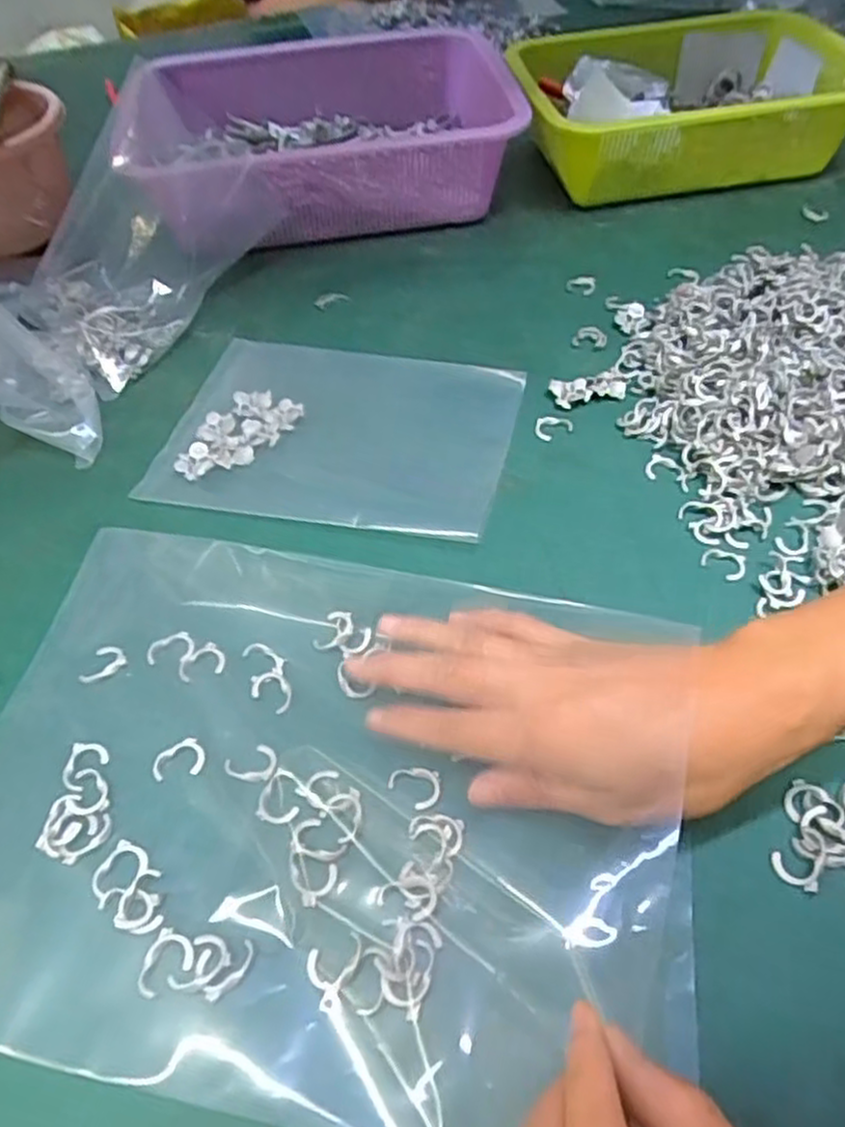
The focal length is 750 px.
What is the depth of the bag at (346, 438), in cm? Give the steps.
Edges: (175, 426), (504, 463)
Real span ≈ 19.7 cm
Span in pixels = sqrt((504 - 175)^2 + (463 - 426)^2) = 331 px
Depth = focal length * real span / span in pixels = 750 * 19.7 / 331 = 44.6 cm
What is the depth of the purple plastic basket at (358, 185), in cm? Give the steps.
Edges: (112, 164), (531, 117)
Real span ≈ 33.7 cm
Span in pixels = sqrt((531 - 112)^2 + (164 - 117)^2) = 422 px
Depth = focal length * real span / span in pixels = 750 * 33.7 / 422 = 59.9 cm
